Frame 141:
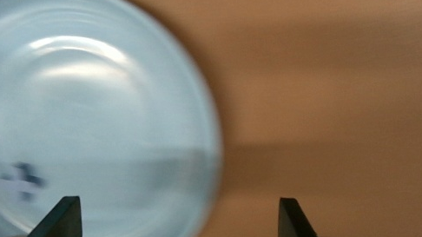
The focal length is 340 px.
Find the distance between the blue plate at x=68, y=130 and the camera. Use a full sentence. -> In camera coordinates, the blue plate at x=68, y=130 has a depth of 22.8 cm.
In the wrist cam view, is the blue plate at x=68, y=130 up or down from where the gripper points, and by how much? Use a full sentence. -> The TCP, moving up or down in the tool frame to center on the blue plate at x=68, y=130, needs to go 2.9 cm up.
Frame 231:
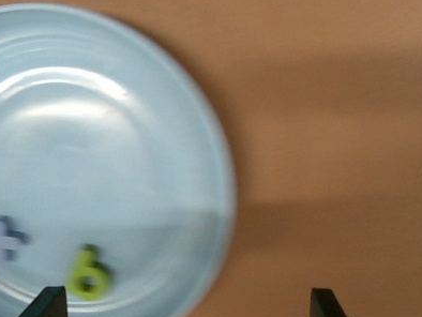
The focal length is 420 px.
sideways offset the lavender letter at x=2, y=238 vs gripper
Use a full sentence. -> The sideways correction needed to align the end effector with the lavender letter at x=2, y=238 is 11.6 cm to the left.
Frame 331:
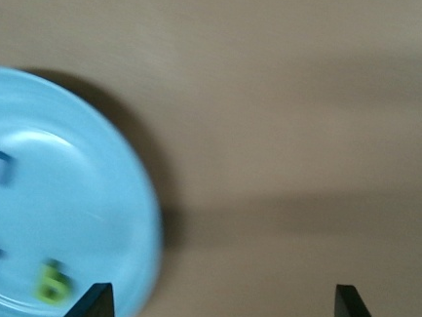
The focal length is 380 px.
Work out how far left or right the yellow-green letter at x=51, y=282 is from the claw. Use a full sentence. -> For the fingers to line up with the yellow-green letter at x=51, y=282, the hand should shift 13.2 cm to the left.
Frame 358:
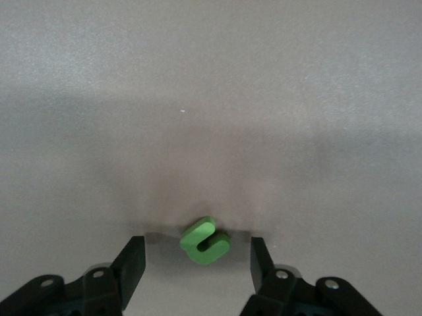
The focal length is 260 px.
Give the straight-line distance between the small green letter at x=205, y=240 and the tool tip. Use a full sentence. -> Right now, the small green letter at x=205, y=240 is 1.6 cm from the gripper tips.
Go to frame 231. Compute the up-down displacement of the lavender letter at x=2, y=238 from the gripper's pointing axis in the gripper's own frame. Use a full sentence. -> The TCP, moving up or down in the tool frame to center on the lavender letter at x=2, y=238, needs to go 0.5 cm up.
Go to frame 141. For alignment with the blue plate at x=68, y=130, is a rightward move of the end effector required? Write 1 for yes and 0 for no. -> 0
